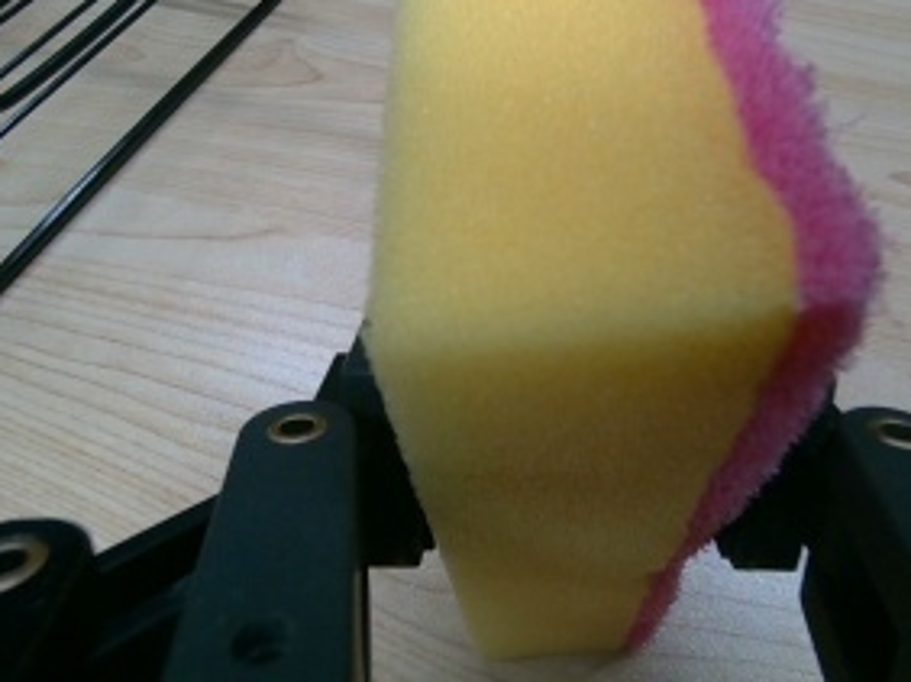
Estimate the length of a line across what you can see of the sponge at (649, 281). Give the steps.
Physical size: about 2.5 cm
Opposite edges: (373, 281), (873, 281)
Apparent size = 873 - 373 = 500 px
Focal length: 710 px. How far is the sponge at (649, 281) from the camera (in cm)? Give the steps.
Depth = focal length * physical size / apparent size = 710 * 2.5 / 500 = 3.5 cm
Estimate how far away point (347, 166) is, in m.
0.20
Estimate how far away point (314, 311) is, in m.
0.17
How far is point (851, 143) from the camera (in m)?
0.20
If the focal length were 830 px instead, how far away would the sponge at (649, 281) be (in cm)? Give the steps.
Depth = focal length * physical size / apparent size = 830 * 2.5 / 500 = 4.2 cm
